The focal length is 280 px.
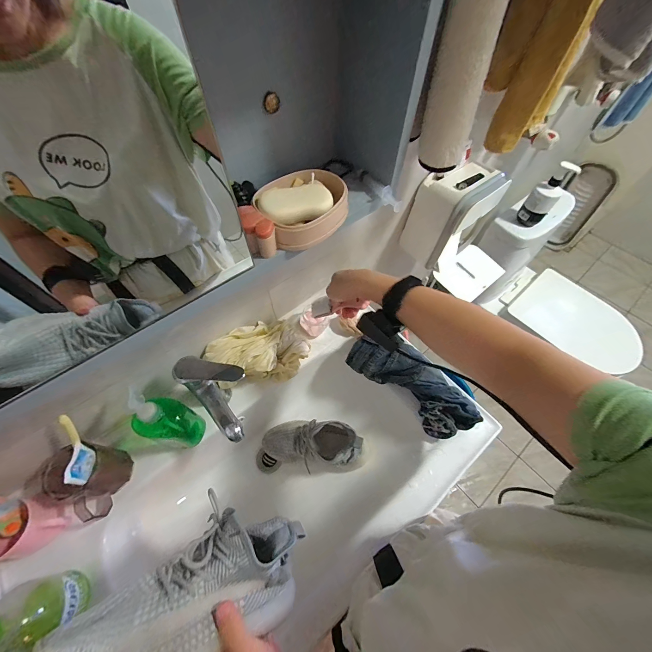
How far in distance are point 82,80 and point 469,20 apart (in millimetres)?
520

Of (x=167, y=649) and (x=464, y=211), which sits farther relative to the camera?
(x=464, y=211)

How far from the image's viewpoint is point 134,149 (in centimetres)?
48.1

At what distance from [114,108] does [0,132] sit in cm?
15.4

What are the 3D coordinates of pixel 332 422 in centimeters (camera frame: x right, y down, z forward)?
(1.5, 21.0, 61.0)

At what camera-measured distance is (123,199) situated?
19.87 inches

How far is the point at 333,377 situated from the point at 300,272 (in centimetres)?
26.6

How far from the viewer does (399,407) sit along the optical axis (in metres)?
0.617

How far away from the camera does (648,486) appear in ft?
0.576

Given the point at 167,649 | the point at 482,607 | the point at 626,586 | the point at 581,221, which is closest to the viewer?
the point at 626,586

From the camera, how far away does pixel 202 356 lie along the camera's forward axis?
0.536 m

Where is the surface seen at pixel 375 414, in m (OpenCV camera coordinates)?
(0.113, 0.201, 0.642)

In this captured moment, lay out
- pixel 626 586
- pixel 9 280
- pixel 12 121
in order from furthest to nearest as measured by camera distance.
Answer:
pixel 9 280
pixel 12 121
pixel 626 586

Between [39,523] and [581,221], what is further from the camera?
[581,221]

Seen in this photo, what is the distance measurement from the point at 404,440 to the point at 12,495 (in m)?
0.691

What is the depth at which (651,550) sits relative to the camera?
0.169 meters

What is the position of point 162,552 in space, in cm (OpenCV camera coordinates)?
(-29.6, 41.1, 51.0)

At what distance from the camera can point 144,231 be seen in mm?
559

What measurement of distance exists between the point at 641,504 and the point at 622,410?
5.9cm

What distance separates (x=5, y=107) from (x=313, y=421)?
694 millimetres

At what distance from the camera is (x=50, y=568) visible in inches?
18.55

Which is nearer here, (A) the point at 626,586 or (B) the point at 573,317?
(A) the point at 626,586

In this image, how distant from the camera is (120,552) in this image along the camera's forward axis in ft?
1.560
